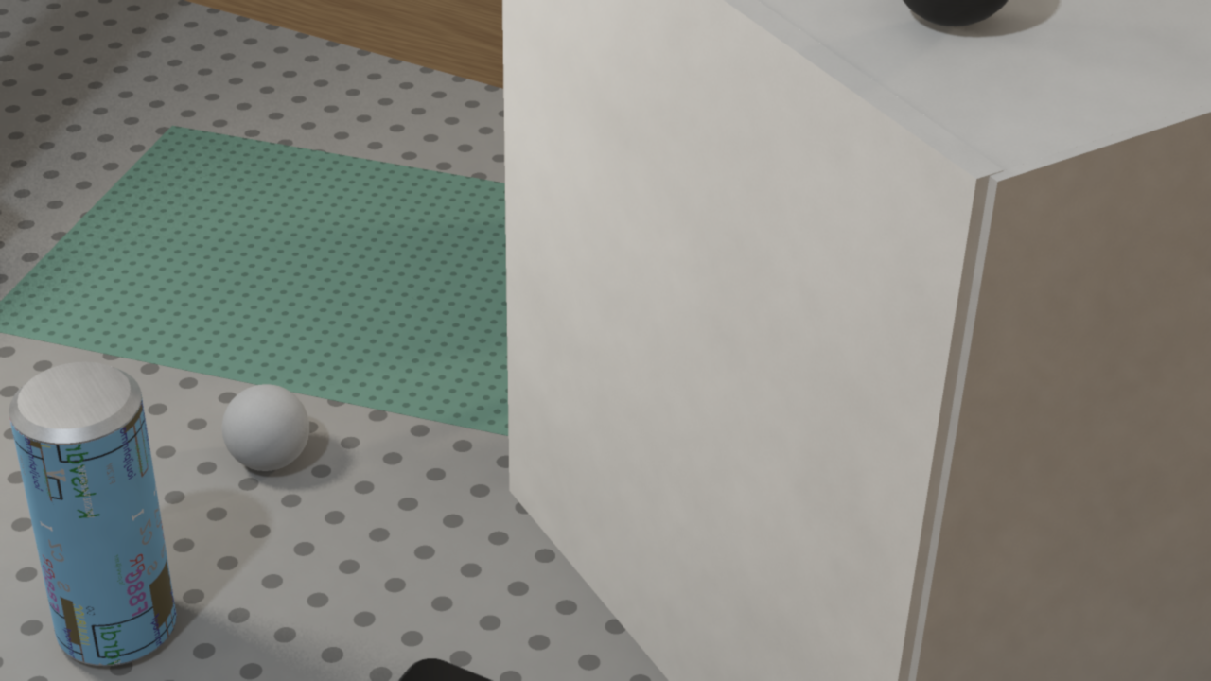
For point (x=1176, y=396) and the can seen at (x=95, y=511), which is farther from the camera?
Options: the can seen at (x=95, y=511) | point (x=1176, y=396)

the can seen at (x=95, y=511)

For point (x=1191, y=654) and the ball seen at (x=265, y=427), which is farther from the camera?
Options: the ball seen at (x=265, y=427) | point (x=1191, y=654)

the ball seen at (x=265, y=427)

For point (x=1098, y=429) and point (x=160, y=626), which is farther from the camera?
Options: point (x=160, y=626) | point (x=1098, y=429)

point (x=160, y=626)

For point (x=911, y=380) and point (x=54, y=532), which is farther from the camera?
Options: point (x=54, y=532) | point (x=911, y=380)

point (x=54, y=532)

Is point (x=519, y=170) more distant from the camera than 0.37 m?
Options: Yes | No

Yes

